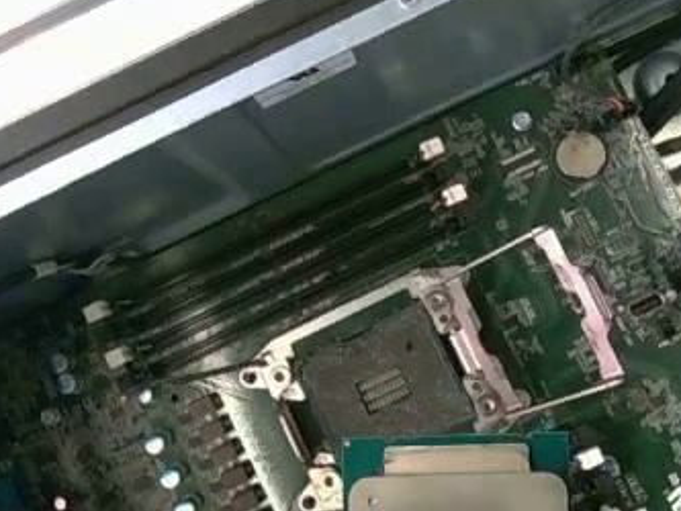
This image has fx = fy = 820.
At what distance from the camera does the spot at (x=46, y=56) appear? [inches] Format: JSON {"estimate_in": 14.9}
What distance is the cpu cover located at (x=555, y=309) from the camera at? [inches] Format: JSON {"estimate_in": 12.8}
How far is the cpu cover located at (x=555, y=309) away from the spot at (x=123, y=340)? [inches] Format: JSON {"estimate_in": 6.8}
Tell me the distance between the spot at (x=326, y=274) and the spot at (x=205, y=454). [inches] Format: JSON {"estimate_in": 3.5}
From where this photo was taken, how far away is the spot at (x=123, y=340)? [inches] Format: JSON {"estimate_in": 13.0}
